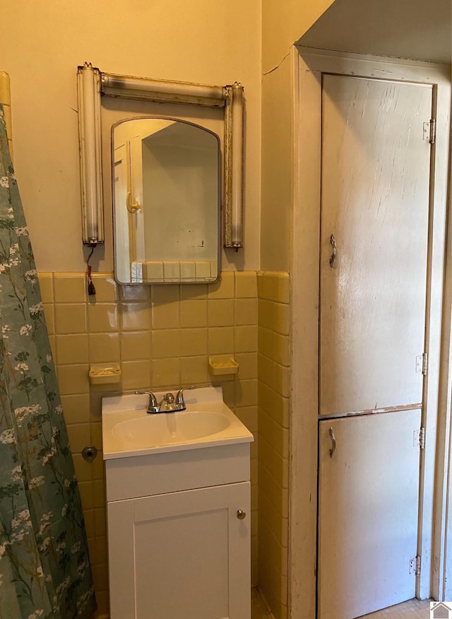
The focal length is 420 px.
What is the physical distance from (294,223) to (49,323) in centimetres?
96

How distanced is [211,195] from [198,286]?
1.21ft

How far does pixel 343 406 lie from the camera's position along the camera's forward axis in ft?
5.19

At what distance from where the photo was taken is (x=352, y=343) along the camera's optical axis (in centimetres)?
158

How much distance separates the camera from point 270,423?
169cm

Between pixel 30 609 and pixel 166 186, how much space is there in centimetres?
144

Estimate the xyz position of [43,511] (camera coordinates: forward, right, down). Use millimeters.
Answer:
(1416, -614, 678)

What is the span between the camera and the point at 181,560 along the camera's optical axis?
53.4 inches

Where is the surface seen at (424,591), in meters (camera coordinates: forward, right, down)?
(1.75, 0.82, 1.17)

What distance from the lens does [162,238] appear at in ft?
5.40

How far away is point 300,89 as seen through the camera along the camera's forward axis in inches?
56.2

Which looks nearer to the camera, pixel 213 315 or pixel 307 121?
pixel 307 121

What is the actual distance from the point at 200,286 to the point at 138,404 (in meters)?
0.53

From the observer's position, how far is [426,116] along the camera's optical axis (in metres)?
1.58

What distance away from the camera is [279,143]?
1.55 m

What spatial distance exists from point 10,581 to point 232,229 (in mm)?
1351

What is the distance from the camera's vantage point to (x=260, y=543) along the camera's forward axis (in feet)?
5.99

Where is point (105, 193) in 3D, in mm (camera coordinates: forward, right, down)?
(1578, -451, -433)

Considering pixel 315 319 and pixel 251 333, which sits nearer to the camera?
pixel 315 319

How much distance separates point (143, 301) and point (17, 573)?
94 cm
